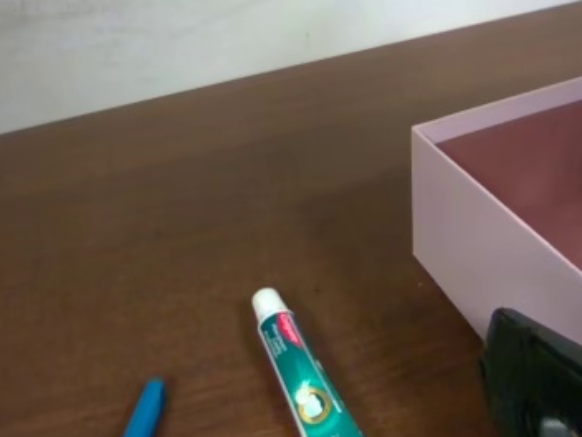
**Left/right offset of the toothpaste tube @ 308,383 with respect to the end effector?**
Right by 1.5 inches

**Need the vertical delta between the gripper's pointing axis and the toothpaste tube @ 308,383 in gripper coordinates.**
Down by 5.3 inches

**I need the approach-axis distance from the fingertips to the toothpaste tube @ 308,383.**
4.2 inches

